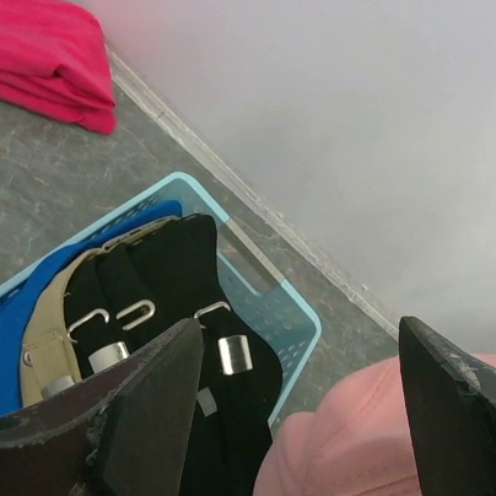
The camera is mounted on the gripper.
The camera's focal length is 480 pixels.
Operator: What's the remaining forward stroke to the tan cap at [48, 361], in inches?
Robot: 1.4 in
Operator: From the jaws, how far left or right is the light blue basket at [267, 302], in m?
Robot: left: 0.035 m
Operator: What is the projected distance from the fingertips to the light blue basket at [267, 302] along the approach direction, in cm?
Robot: 20.4 cm
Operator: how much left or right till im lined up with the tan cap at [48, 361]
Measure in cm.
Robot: left: 12.4 cm
